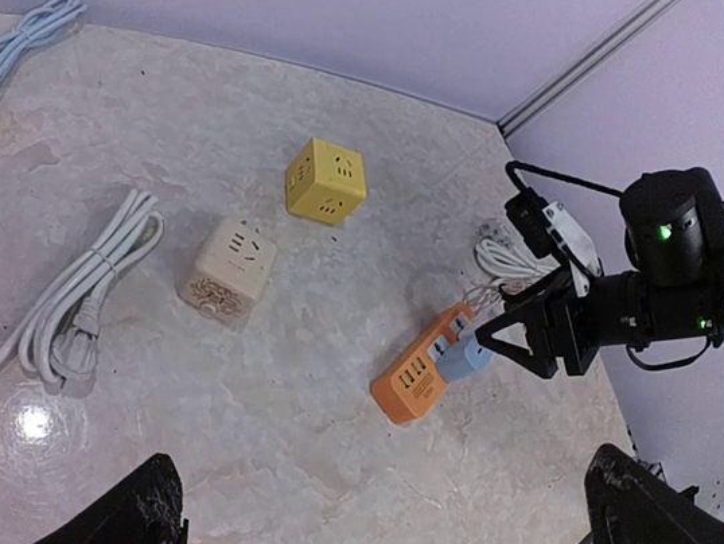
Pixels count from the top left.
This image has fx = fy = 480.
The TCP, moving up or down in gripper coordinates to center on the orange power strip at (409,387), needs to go 0.21 metres down.
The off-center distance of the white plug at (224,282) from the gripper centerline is 0.11 metres left.
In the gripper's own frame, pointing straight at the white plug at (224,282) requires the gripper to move down.
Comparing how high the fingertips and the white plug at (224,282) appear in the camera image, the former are lower.
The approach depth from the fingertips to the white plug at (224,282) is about 0.22 metres.
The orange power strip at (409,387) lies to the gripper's right.
